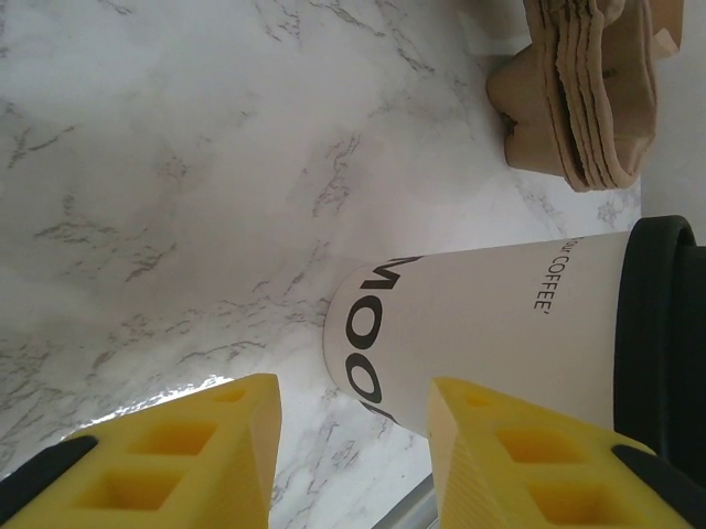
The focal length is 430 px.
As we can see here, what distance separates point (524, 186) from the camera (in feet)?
0.983

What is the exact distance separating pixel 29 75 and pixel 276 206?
77mm

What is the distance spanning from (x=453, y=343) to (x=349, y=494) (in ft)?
0.342

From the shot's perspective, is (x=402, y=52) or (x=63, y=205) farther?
(x=402, y=52)

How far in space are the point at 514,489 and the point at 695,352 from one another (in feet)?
0.197

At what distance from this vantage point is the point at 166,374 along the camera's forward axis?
0.423ft

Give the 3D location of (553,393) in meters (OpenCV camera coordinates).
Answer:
(0.046, 0.030, 0.098)

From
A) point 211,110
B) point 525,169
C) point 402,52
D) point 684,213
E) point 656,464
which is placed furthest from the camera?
point 684,213

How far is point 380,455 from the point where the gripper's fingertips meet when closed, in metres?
0.119

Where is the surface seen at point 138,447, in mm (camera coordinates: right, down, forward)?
(-32, 28, 64)

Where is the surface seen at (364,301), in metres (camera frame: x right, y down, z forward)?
(0.005, 0.014, 0.158)

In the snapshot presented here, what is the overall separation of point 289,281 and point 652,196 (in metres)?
0.608

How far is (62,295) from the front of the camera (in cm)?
11.0

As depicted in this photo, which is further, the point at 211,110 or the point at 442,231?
the point at 442,231

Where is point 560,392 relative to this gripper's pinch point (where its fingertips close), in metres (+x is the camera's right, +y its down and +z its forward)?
(0.046, 0.000, 0.002)

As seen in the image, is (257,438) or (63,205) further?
(63,205)

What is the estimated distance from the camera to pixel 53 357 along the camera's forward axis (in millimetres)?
109

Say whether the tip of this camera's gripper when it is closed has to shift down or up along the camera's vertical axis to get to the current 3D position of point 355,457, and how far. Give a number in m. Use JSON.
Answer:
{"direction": "down", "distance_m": 0.055}

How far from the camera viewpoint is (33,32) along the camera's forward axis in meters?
0.105

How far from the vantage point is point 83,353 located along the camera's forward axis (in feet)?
0.372

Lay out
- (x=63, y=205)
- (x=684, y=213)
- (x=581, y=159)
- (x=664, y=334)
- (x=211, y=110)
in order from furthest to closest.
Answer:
(x=684, y=213) > (x=581, y=159) > (x=211, y=110) > (x=63, y=205) > (x=664, y=334)

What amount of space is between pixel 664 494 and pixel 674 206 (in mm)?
654

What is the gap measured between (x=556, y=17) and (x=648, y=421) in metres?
0.203

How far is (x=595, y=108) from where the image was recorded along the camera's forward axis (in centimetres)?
21.0

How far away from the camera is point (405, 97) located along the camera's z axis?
20.6 centimetres

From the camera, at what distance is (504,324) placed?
111 millimetres

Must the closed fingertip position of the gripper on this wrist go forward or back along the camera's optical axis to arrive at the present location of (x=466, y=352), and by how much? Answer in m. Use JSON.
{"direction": "forward", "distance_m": 0.022}
